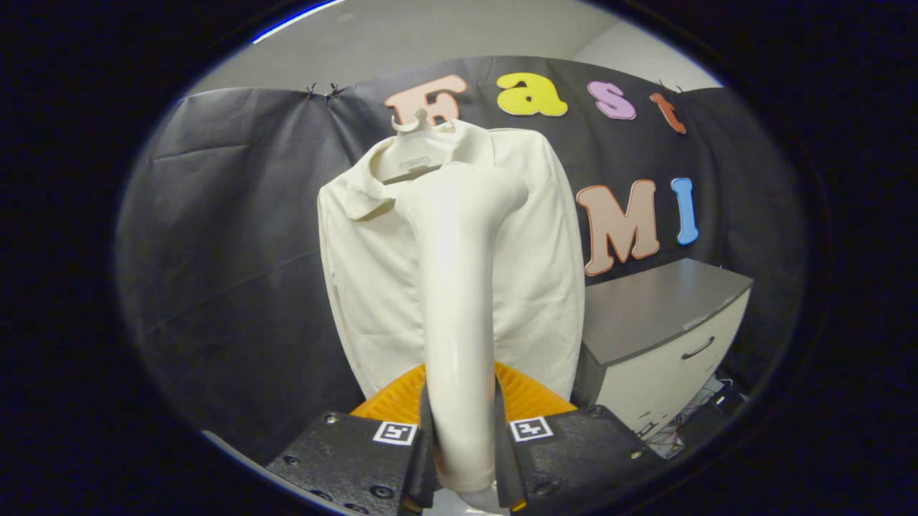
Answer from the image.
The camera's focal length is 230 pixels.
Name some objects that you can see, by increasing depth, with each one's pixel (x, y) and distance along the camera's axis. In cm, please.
1. white clothes hanger: [418, 147], 30.3 cm
2. white shirt: [369, 259], 32.2 cm
3. orange letter: [405, 103], 55.2 cm
4. orange letter: [632, 232], 62.0 cm

